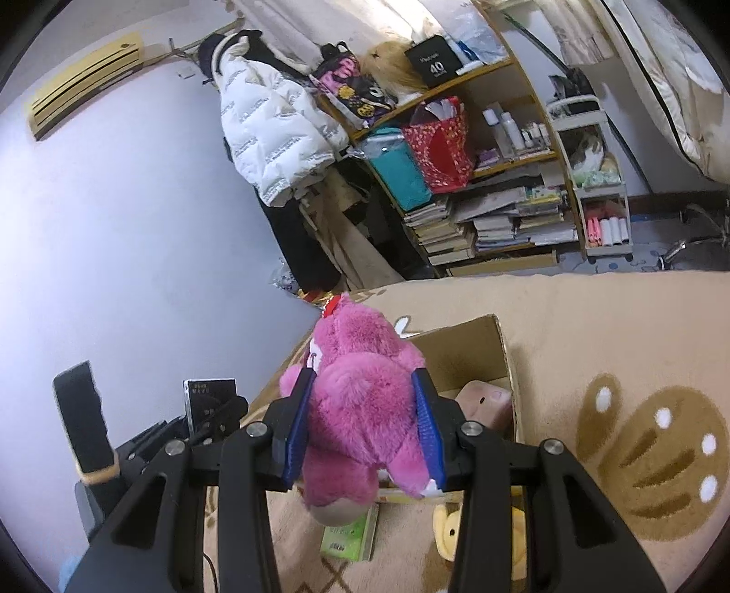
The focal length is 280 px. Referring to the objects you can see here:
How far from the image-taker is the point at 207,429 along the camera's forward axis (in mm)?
166

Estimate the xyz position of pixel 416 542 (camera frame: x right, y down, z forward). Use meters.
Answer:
(0.053, 0.250, 0.202)

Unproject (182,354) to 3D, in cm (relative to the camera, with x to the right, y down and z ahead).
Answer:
(-84.7, 26.6, 109.1)

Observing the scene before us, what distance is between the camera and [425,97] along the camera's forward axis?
0.75 m

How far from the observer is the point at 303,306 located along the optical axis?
1491 millimetres

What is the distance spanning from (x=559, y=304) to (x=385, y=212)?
3.417 feet

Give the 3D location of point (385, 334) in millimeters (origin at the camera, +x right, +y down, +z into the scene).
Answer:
(10, 18, 131)

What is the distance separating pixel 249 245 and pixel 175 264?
393mm

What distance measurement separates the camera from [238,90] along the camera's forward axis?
76.1 cm

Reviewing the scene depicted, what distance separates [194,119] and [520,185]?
1.60 m

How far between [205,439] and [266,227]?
53.23 inches

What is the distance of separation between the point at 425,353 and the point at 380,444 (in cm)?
20.2

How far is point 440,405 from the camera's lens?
8.7 cm

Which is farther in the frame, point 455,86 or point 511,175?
point 511,175

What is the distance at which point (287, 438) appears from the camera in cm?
7.1

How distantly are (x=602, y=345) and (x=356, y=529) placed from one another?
342 mm

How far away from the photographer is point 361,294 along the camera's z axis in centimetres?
69.8

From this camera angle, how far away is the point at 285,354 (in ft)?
4.68

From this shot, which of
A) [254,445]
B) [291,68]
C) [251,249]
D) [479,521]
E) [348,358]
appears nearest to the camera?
[479,521]

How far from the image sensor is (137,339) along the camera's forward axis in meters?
0.96

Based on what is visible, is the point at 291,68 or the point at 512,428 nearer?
the point at 512,428

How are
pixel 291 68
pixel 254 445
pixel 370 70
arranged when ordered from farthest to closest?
1. pixel 291 68
2. pixel 370 70
3. pixel 254 445
